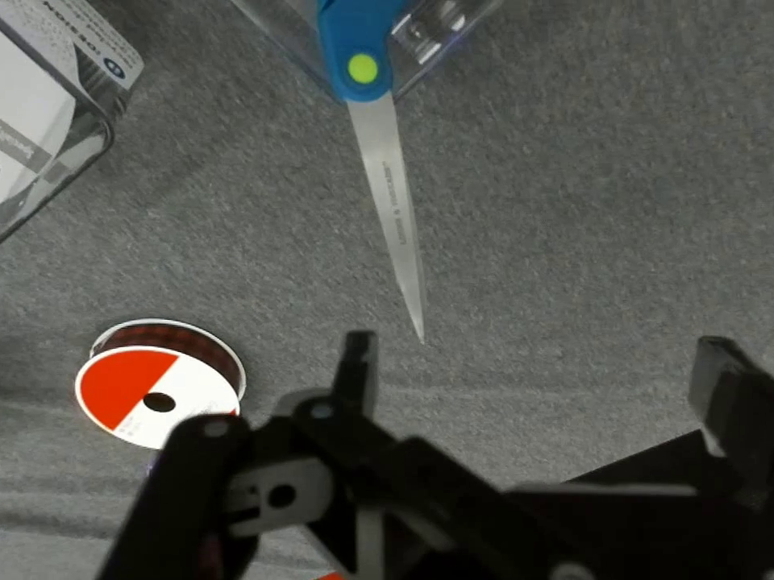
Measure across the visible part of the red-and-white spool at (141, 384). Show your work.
True size ≈ 9.9 cm
Opposite edges: (84, 410), (228, 347)
Size in the image = √((228 - 84)² + (410 - 347)²) = 157 px
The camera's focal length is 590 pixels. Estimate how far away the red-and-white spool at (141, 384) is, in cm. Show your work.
Depth = focal length × true size / size in the image = 590 × 9.9 / 157 = 37.2 cm
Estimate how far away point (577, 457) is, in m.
0.476
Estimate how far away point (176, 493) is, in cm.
9.0
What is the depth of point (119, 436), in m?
0.397
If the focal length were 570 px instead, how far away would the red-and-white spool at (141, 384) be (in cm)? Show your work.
Depth = focal length × true size / size in the image = 570 × 9.9 / 157 = 35.9 cm
